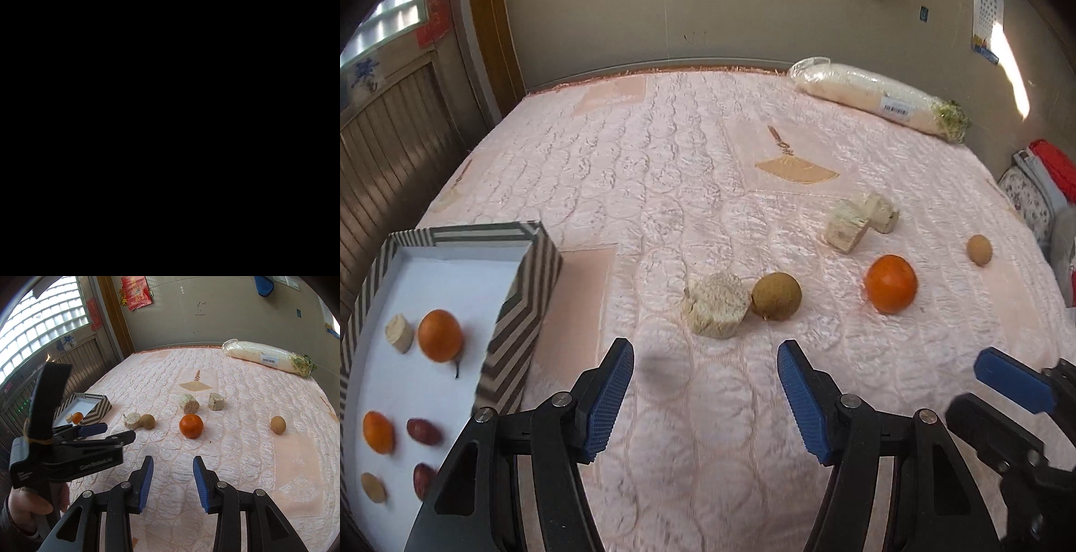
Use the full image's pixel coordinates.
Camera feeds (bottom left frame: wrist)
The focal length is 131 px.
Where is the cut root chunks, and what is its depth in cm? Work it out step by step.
Position in the image: (189, 403)
Edge pixels: (179, 404), (199, 404)
Size in pixels = 199 - 179 = 20 px
Physical size ≈ 3.3 cm
Depth = focal length × physical size / size in pixels = 131 × 3.3 / 20 = 21.6 cm
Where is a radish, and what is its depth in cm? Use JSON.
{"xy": [267, 358], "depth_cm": 26.7}
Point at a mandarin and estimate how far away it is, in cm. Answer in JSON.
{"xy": [191, 425], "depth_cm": 17.5}
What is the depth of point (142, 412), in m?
0.253
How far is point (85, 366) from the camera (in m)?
0.521
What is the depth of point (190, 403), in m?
0.208
